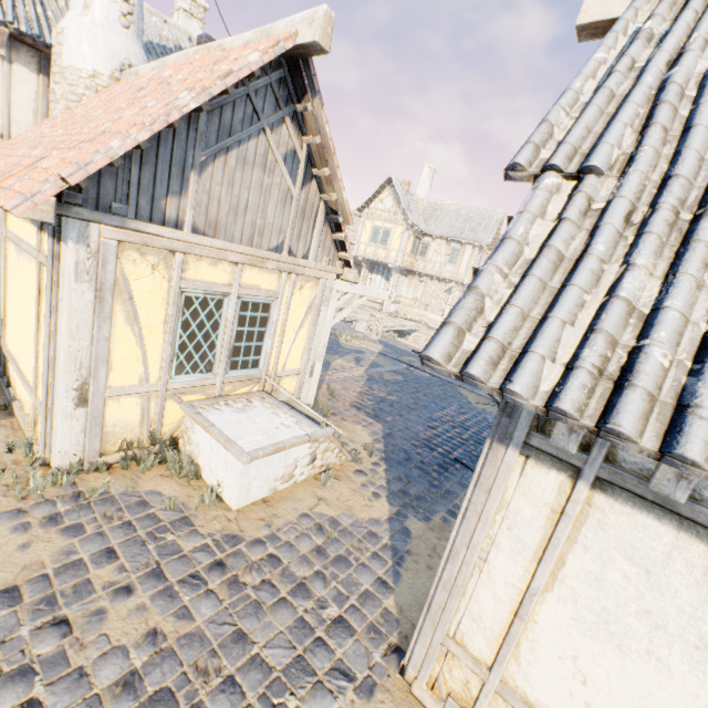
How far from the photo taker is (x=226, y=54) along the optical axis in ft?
15.5

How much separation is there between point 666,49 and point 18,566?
6258 mm

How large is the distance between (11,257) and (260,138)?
13.1 ft

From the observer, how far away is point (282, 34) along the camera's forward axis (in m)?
4.27

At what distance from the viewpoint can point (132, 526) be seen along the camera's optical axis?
3.84 metres

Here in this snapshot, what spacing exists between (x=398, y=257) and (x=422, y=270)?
10.8ft

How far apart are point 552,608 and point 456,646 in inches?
34.0

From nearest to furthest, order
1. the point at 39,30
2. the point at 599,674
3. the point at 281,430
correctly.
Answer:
the point at 599,674, the point at 281,430, the point at 39,30

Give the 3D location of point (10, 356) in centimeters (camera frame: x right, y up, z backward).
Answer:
(-514, -4, -530)

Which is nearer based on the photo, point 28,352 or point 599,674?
point 599,674

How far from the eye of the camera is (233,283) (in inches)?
203

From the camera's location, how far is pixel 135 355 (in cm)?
448

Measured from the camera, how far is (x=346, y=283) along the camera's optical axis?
6.94 m

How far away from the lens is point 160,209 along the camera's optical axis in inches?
164

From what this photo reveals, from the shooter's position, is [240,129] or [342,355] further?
[342,355]

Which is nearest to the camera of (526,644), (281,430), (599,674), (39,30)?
(599,674)

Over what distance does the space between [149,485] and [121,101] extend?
216 inches

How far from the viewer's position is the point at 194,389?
5270 mm

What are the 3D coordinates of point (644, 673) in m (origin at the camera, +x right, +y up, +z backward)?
(1.68, -1.84, -2.04)

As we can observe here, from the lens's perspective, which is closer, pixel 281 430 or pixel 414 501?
pixel 281 430

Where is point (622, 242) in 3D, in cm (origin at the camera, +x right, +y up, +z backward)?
(122, 50, -160)

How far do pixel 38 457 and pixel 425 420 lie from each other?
286 inches

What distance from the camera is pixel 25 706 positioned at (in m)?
2.33
